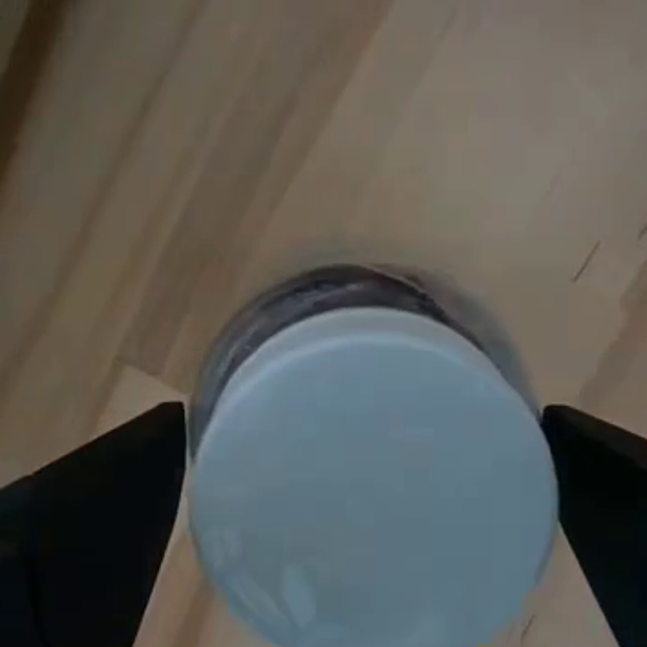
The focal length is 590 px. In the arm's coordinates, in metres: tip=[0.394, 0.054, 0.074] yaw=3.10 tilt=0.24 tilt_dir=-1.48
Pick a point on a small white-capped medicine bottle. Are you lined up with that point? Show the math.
Small white-capped medicine bottle: pixel (360, 479)
Where the gripper would land: (374, 437)
Offset right in the picture ≈ -0.003 m
Offset up in the picture ≈ 0.002 m
Picture right, in the arm's axes = (cos(yaw), sin(yaw)) = (cos(3.10), sin(3.10)) = (-0.999, 0.042)
Picture up, in the arm's axes = (-sin(yaw), cos(yaw)) = (-0.042, -0.999)
Move = offset right × picture right + offset up × picture up = -0.003 × (-0.999, 0.042) + 0.002 × (-0.042, -0.999) = (0.003, -0.002) m
Goal = tip + move = (0.394, 0.054) + (0.003, -0.002) = (0.397, 0.052) m
Length of the move = √(0.003² + (-0.002)²) = 0.004 m
Lined up (within 0.02 m)? 0.004 < 0.02, so yes
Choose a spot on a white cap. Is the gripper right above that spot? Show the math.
White cap: pixel (211, 494)
Where the gripper would land: (374, 437)
Offset right in the picture ≈ -0.024 m
Offset up in the picture ≈ 0.000 m
Picture right, in the arm's axes = (cos(yaw), sin(yaw)) = (cos(3.10), sin(3.10)) = (-0.999, 0.042)
Picture up, in the arm's axes = (-sin(yaw), cos(yaw)) = (-0.042, -0.999)
Move = offset right × picture right + offset up × picture up = -0.024 × (-0.999, 0.042) + 0.000 × (-0.042, -0.999) = (0.024, -0.001) m
Goal = tip + move = (0.394, 0.054) + (0.024, -0.001) = (0.418, 0.053) m
Length of the move = √(0.024² + (-0.001)²) = 0.024 m
Lined up (within 0.02 m)? 0.024 ≥ 0.02, so no
